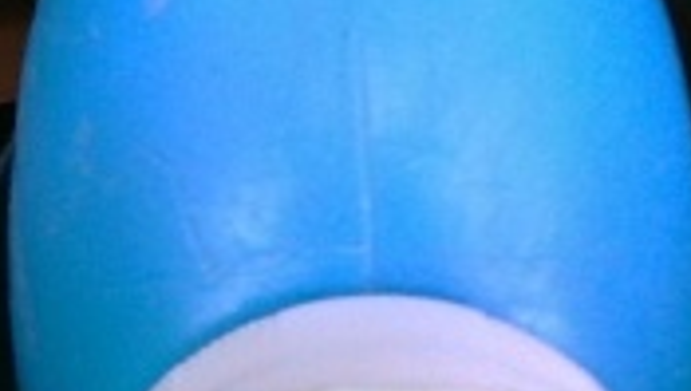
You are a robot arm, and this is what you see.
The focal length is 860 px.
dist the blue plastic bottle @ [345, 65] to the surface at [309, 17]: 0.5 centimetres
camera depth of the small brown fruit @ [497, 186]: no small brown fruit visible
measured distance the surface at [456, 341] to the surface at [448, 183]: 1.2 centimetres
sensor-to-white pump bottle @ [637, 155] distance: white pump bottle not visible
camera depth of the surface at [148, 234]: 6.9 centimetres
